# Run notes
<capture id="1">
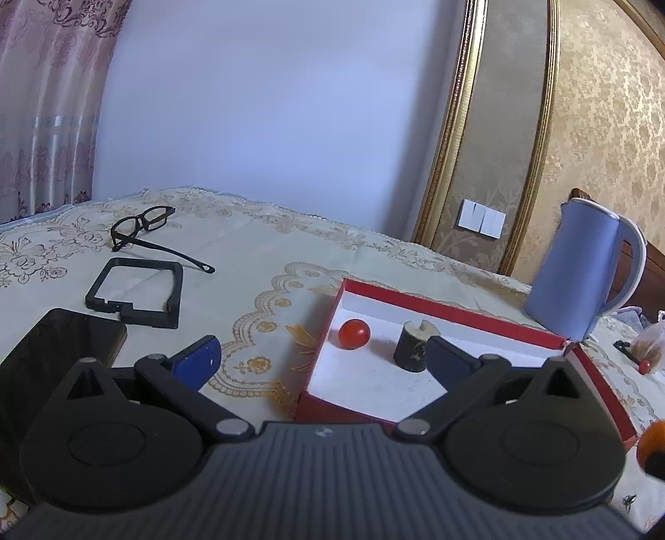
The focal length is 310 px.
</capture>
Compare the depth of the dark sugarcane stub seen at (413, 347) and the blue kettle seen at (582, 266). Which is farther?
The blue kettle, it's more distant.
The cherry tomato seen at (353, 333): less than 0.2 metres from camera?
no
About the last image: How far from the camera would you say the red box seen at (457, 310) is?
I'd estimate 0.319 metres.
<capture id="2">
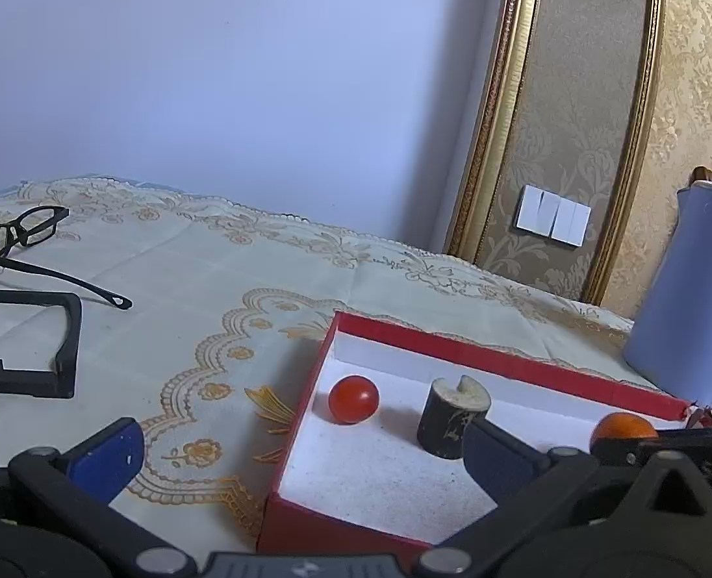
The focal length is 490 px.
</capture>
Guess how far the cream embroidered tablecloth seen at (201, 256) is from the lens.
The depth is 0.462 metres.
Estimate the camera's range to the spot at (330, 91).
The depth is 0.924 metres.
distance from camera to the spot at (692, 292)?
Roughly 0.429 metres from the viewpoint.
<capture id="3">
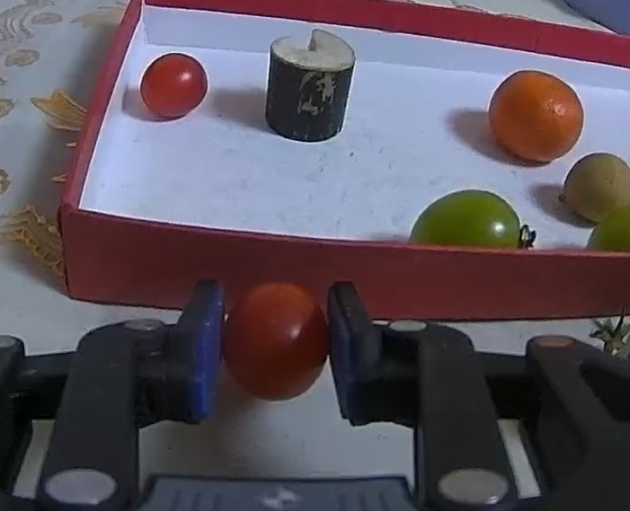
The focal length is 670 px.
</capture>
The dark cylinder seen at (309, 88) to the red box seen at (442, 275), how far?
I'd say 0.104 metres.
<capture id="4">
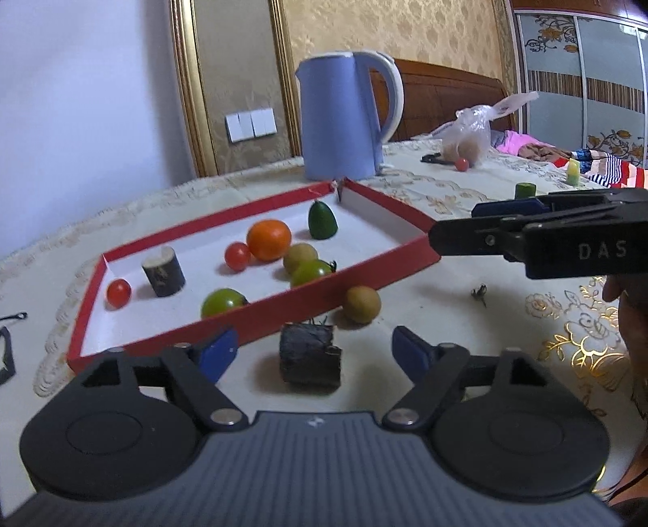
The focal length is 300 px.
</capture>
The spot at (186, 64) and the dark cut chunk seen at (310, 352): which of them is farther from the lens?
I'd go with the spot at (186, 64).
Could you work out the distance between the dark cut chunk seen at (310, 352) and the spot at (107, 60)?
I'd say 1.064 metres.
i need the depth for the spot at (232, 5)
0.726 metres from the camera.
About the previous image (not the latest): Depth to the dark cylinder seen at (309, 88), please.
Depth: 0.254 metres.
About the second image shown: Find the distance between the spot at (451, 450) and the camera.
Its depth is about 0.248 metres.
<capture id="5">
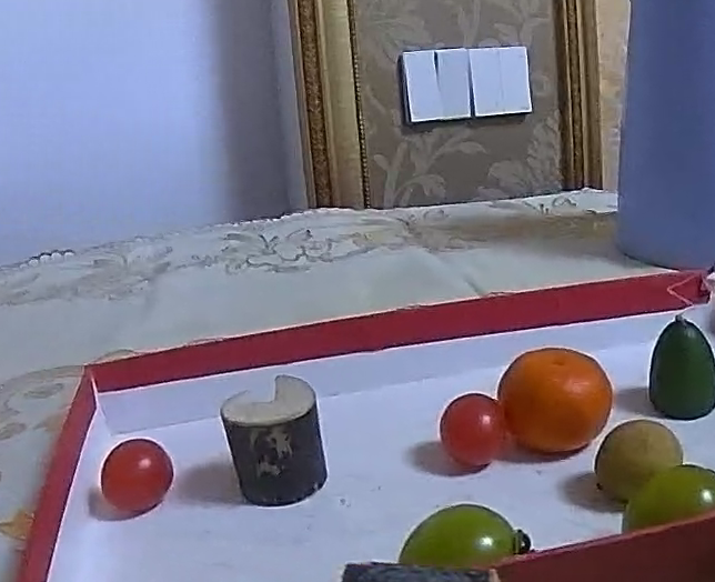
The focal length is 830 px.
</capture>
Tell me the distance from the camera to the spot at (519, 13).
The spot at (519, 13) sits about 1.032 metres away.
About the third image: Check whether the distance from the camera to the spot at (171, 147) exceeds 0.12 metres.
yes
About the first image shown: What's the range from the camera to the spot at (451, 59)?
Maybe 0.784 metres.
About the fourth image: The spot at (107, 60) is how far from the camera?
I'd say 0.635 metres.
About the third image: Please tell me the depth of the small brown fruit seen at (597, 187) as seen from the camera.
Roughly 0.251 metres.
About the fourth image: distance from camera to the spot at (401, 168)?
0.559 metres or so.
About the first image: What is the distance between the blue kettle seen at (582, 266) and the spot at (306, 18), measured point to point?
They're about 1.031 metres apart.
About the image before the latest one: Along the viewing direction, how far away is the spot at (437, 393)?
Estimated at 0.066 metres.
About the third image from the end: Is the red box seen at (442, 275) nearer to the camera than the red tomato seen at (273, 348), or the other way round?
Pretty sure it's the red tomato.
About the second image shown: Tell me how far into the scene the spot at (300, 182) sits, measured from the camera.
0.976 metres.
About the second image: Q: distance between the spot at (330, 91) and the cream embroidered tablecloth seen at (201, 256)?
Roughly 0.599 metres in a straight line.
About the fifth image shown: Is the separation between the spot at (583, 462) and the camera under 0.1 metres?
no
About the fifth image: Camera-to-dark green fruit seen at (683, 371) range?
0.318 metres or so.
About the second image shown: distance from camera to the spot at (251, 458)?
The camera is 0.212 metres from the spot at (251, 458).
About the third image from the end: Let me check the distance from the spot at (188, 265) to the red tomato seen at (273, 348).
Around 0.052 metres, point to point.
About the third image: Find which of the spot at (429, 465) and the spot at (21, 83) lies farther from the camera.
The spot at (21, 83) is deeper.
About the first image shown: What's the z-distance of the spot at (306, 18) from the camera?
Roughly 0.787 metres from the viewpoint.
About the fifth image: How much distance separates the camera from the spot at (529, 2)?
Maybe 1.031 metres.
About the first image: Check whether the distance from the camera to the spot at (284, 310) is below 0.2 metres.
no
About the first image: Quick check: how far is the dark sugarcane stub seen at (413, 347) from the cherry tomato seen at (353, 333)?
Looks like 0.052 metres.
